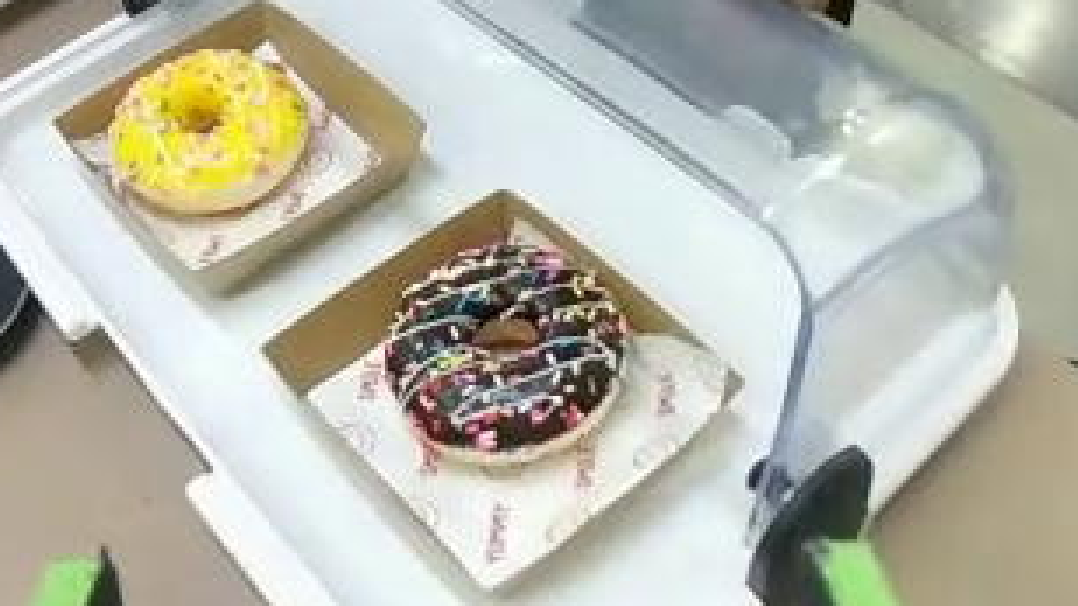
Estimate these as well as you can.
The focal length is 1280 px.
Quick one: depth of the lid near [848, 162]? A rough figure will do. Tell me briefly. It's 13 in away.
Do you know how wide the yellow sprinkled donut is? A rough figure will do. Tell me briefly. roughly 4 in
